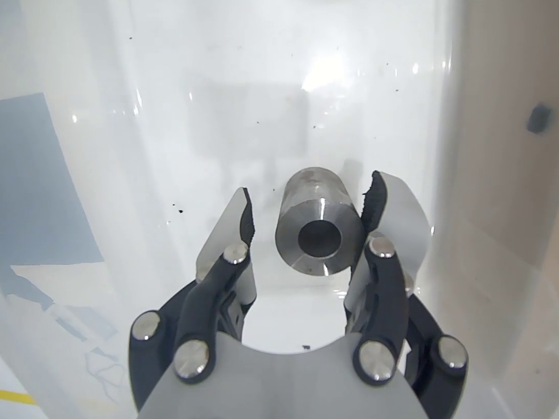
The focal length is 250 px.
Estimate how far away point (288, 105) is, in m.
0.131
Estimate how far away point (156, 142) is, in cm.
14.1
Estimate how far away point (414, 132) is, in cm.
13.2
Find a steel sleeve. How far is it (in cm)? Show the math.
Pixel: (317, 228)
Edge pixels: (279, 214), (363, 231)
Size in the image = √((363 - 279)² + (231 - 214)²) = 86 px
Physical size ≈ 3.5 cm
Distance from the camera = focal length · physical size / size in the image = 250 · 3.5 / 86 = 10.2 cm
